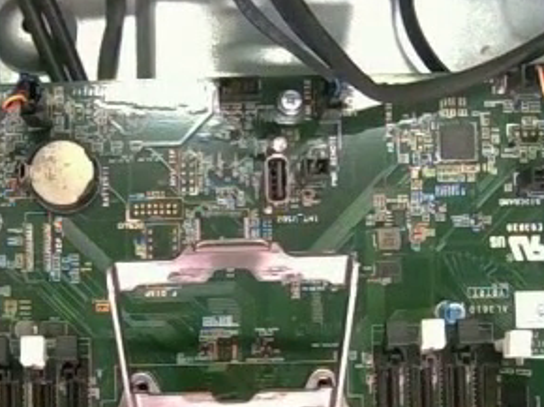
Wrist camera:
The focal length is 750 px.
Prompt: Distance of the cpu cover seen at <231, 271> from the lens?
Response: ~22.7 centimetres

Prompt: Depth to the point at <306, 81>, please.
Response: ~24.2 centimetres

Prompt: Using depth, how far is the cpu cover seen at <231, 271> from the point at <2, 272>?
Response: ~7.1 centimetres

Prompt: Find the distance between the point at <486, 40> and the point at <44, 256>.
Response: ~16.2 centimetres

Prompt: I'd like the distance from the camera to the point at <2, 272>.
Response: ~22.4 centimetres

Prompt: Range to the point at <100, 79>?
Response: ~24.9 centimetres

Prompt: the depth at the point at <479, 364>?
Response: ~22.5 centimetres

Prompt: Of the point at <486, 40> and the point at <44, 256>, is the latter farther from the camera?
Response: no

